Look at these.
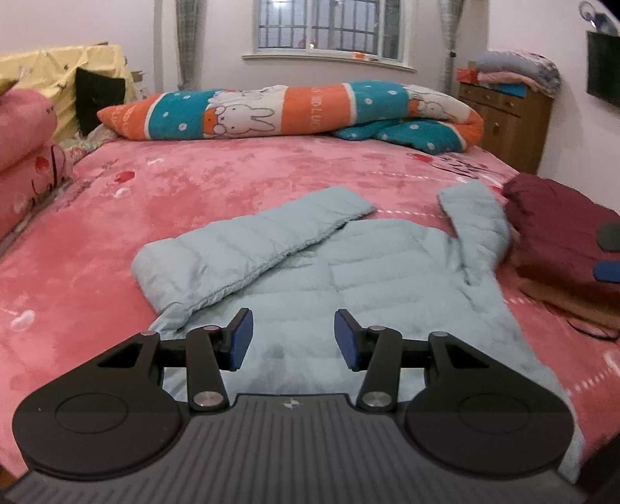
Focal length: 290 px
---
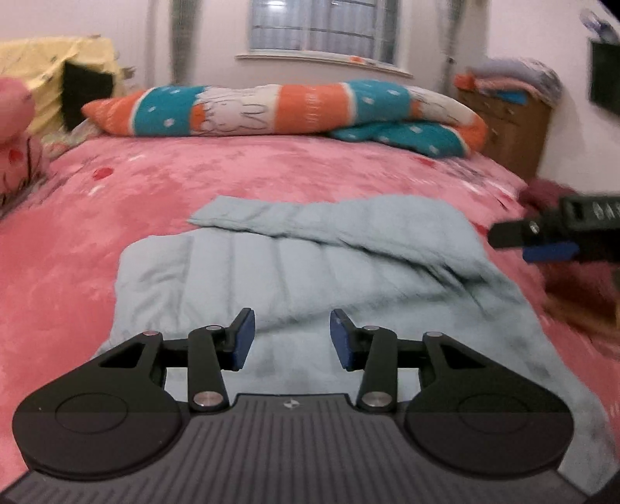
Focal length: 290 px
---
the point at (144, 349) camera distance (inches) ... 3.1
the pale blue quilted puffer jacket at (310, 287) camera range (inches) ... 9.4
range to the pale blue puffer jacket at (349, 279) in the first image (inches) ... 12.3
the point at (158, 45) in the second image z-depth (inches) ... 68.6
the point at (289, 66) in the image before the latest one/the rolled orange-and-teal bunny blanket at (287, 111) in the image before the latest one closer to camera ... rolled orange-and-teal bunny blanket at (287, 111) in the image before the latest one
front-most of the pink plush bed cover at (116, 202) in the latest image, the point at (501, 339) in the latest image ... point at (501, 339) in the latest image
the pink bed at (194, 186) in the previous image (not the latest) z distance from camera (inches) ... 24.0
